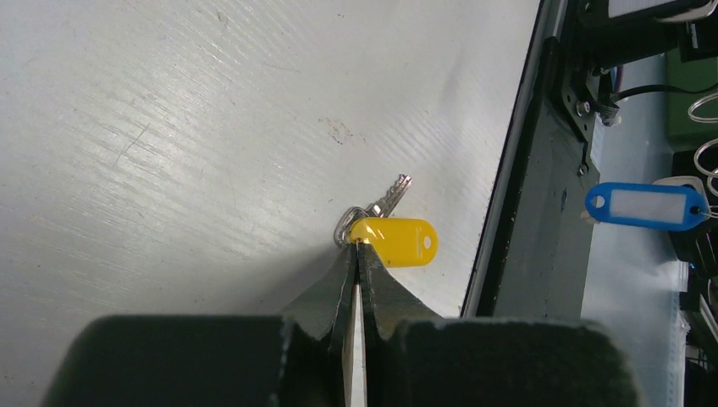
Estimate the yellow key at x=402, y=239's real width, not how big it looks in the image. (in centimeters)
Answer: 2.1 cm
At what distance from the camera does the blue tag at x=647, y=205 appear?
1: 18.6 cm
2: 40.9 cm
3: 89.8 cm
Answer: 1
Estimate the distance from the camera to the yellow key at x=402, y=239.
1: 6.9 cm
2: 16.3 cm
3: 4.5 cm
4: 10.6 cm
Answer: 2
